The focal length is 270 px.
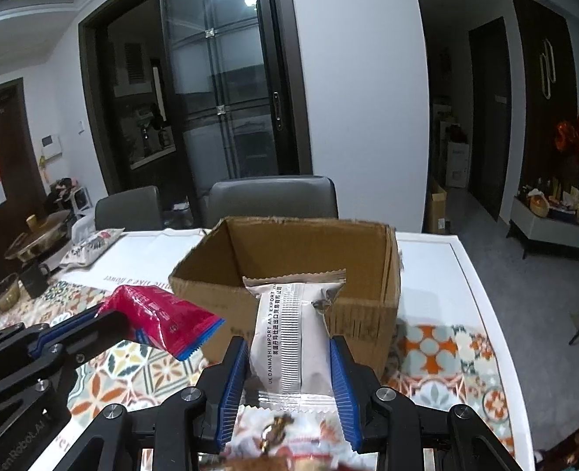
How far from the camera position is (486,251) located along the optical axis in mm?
1723

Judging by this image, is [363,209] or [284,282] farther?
[363,209]

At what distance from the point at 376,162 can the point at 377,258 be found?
3.468 feet

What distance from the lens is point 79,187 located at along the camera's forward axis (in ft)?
5.631

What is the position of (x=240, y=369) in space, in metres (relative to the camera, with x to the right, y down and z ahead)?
(-0.018, 0.049, 0.090)

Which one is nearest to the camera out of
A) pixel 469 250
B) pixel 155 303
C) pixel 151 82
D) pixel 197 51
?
pixel 155 303

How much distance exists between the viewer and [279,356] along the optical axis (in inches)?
4.05

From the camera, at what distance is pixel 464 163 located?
2792mm

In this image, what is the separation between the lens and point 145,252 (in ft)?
2.195

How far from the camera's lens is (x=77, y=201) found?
1.697 metres

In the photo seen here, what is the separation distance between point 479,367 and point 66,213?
45.90 inches

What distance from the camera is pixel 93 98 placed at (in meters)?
1.415

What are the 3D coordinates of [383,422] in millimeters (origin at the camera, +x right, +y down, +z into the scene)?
(27, 51, 59)

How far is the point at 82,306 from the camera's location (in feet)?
1.574

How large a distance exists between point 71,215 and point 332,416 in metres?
0.989

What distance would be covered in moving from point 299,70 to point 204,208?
1.082 m

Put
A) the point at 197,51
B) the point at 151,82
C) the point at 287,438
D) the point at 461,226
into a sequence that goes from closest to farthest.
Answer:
the point at 287,438 < the point at 197,51 < the point at 461,226 < the point at 151,82

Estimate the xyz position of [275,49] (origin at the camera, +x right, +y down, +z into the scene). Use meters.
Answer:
(-0.070, -0.980, 1.165)

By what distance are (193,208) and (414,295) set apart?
163.0 cm

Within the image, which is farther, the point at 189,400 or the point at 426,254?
the point at 426,254

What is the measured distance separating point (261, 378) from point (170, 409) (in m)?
0.048

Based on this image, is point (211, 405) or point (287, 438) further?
point (287, 438)

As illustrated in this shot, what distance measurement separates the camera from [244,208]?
2.424 feet
